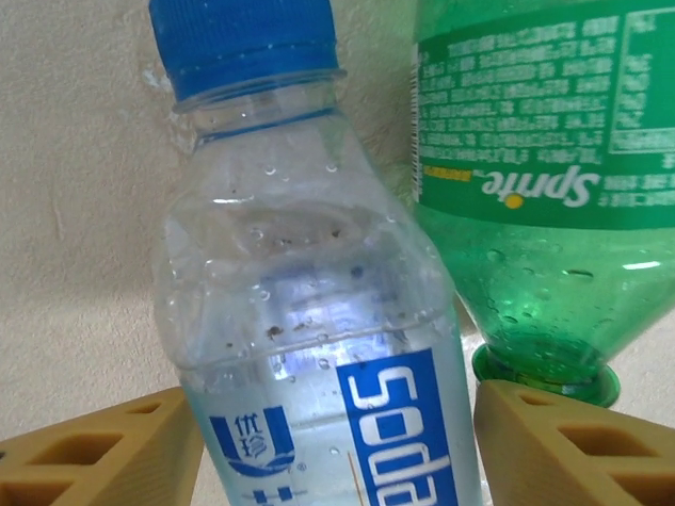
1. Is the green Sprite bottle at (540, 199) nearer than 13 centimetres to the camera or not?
Yes.
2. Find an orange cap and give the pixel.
Not in view.
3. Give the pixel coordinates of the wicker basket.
Not visible.
